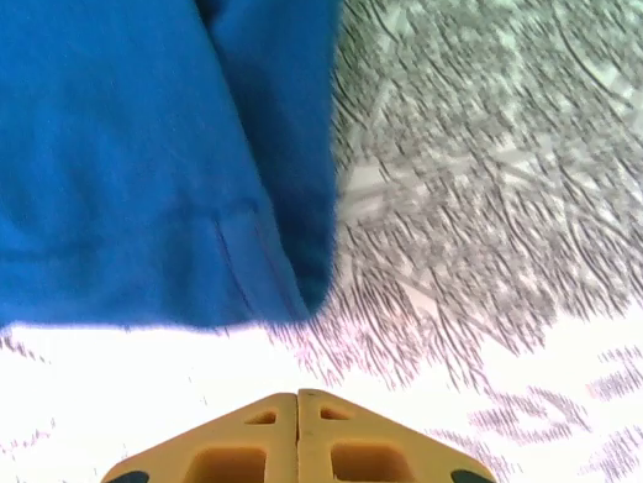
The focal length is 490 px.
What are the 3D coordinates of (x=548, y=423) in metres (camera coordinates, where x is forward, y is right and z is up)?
(0.117, 0.053, -0.043)

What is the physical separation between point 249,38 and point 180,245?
0.048 metres

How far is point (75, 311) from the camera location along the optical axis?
0.120 meters

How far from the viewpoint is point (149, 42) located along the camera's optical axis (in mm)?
106

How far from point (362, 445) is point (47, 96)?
0.104 m

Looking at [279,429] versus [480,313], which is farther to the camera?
[480,313]

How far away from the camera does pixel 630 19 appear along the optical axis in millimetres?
99

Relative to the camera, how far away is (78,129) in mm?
111

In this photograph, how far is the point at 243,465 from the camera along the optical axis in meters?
0.073

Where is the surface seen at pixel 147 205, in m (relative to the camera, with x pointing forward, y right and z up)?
(0.111, -0.041, 0.008)

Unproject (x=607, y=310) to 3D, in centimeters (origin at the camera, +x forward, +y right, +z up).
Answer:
(11.0, 6.3, -1.5)

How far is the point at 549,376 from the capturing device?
0.376 feet

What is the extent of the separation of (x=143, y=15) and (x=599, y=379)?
0.131 m

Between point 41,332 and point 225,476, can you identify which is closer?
point 225,476

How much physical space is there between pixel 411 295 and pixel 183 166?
0.061 meters

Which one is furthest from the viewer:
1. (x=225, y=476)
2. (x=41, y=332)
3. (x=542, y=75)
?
(x=41, y=332)

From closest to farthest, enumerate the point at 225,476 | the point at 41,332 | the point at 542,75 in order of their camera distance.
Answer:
the point at 225,476 < the point at 542,75 < the point at 41,332

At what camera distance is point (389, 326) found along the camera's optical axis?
118mm

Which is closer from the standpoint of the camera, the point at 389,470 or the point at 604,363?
the point at 389,470

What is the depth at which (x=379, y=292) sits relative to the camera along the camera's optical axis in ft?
0.383

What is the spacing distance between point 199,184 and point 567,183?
0.080m

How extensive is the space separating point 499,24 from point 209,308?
9.0cm

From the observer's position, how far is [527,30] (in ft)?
0.335
